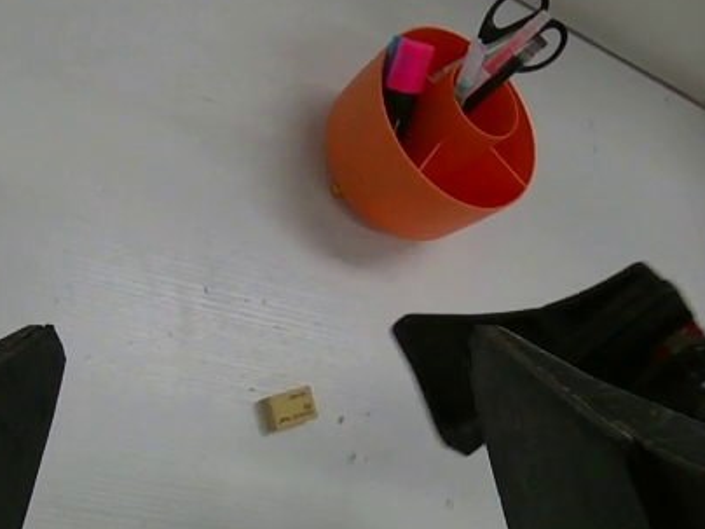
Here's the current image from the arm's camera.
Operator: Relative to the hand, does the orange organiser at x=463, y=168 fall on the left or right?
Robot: right
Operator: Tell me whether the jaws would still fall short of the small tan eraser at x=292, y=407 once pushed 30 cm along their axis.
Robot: nope
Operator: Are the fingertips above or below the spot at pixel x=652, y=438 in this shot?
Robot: above
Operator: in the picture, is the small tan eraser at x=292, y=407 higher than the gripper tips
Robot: nope
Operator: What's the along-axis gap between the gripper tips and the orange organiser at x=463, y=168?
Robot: 0.297 m
